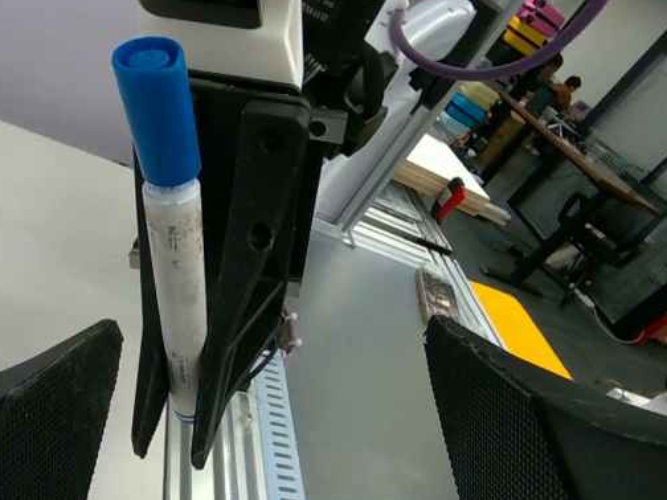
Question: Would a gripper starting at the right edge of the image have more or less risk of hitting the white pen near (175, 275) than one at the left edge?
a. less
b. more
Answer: a

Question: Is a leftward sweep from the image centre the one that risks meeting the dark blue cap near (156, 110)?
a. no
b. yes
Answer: b

